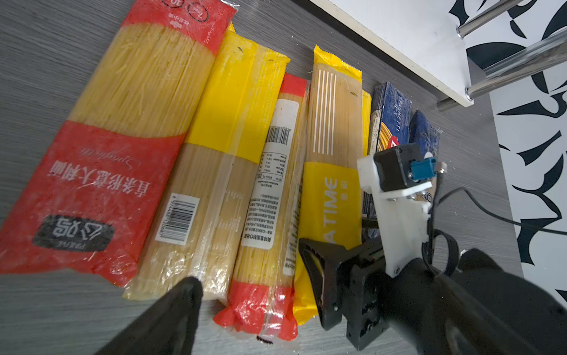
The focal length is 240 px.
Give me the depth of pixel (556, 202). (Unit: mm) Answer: 558 millimeters.
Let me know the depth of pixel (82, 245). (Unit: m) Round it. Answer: 0.19 meters.
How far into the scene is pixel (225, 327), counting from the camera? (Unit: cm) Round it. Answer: 25 centimeters.
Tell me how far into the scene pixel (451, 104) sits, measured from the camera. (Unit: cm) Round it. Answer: 49 centimeters.
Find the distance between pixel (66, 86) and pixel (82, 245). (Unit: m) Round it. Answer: 0.13 meters.
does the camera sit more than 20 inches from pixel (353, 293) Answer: No.
